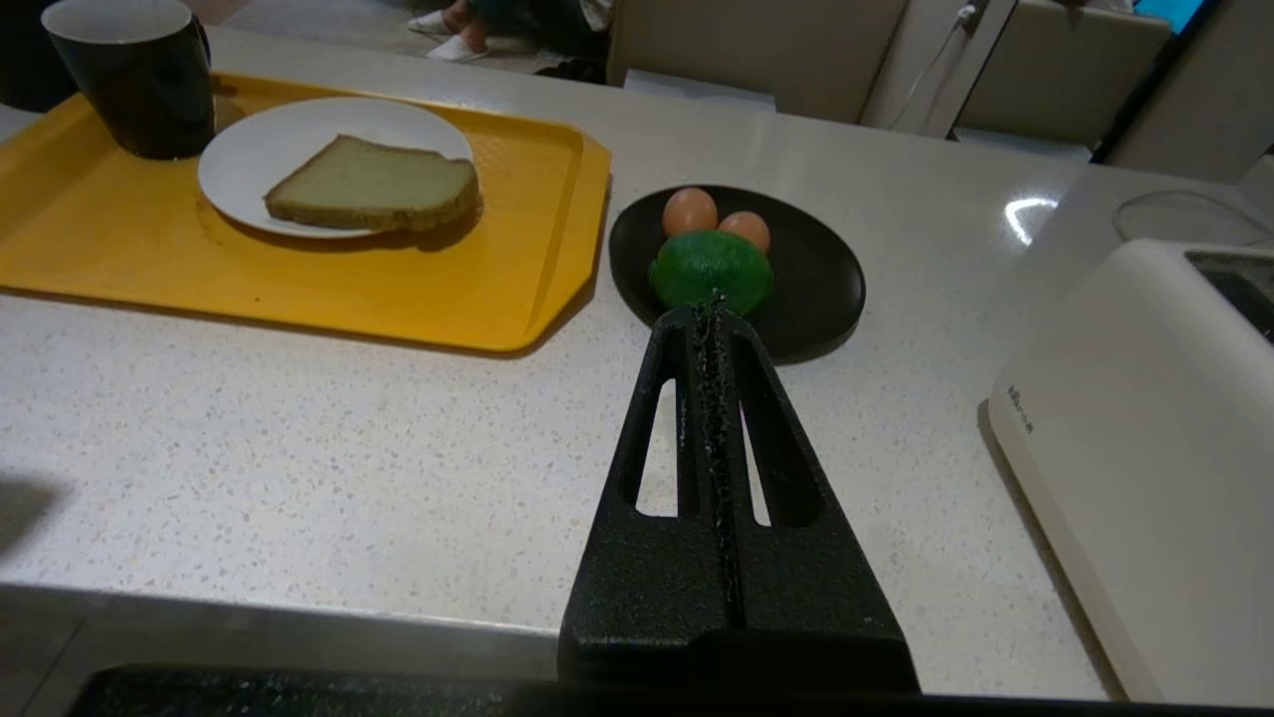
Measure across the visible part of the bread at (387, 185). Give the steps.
True size ≈ 14.3 cm
Opposite edges: (288, 175), (478, 196)
Size in pixels = √((478 - 288)² + (196 - 175)²) = 191 px
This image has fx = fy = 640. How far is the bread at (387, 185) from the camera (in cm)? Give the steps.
Distance from the camera = focal length · true size / size in pixels = 640 · 14.3 / 191 = 47.9 cm
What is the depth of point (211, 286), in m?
0.43
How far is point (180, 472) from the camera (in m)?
0.34
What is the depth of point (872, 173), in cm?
66.7
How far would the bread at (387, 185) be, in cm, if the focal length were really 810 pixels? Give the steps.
Distance from the camera = focal length · true size / size in pixels = 810 · 14.3 / 191 = 60.6 cm
